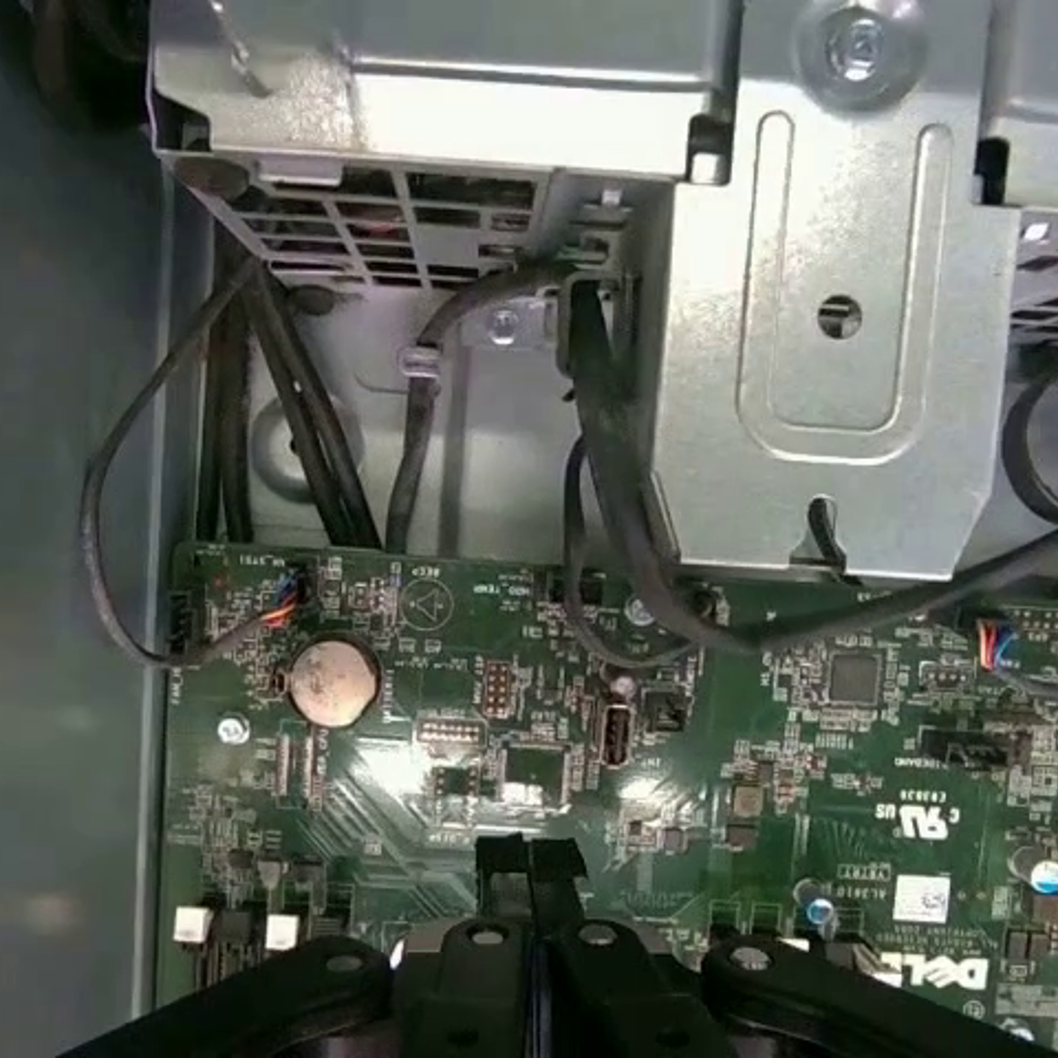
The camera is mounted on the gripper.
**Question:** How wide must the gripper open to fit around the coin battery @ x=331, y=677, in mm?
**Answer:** 23

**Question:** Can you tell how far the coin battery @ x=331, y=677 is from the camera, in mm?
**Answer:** 204

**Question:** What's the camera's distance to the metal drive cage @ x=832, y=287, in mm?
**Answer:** 121

